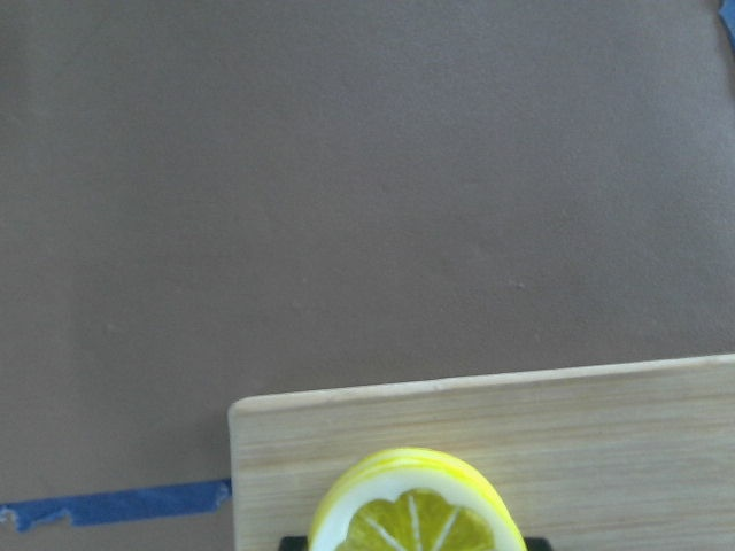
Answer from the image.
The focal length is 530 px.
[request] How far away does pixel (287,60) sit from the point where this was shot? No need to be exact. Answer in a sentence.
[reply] Pixel (287,60) sits about 196 millimetres away.
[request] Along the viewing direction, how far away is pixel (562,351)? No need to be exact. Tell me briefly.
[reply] Estimated at 177 millimetres.
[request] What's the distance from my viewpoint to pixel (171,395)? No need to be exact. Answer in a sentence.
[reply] I'd say 183 millimetres.
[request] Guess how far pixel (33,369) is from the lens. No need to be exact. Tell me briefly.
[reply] Maybe 187 millimetres.
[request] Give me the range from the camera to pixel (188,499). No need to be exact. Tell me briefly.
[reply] 178 millimetres from the camera.
